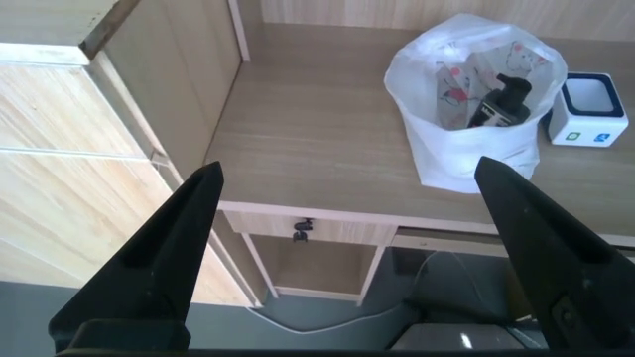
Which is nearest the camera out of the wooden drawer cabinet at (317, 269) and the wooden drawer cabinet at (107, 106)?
wooden drawer cabinet at (107, 106)
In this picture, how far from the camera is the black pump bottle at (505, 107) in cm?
44.5
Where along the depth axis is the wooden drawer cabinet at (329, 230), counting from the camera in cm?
54.8
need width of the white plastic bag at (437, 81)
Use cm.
23.6
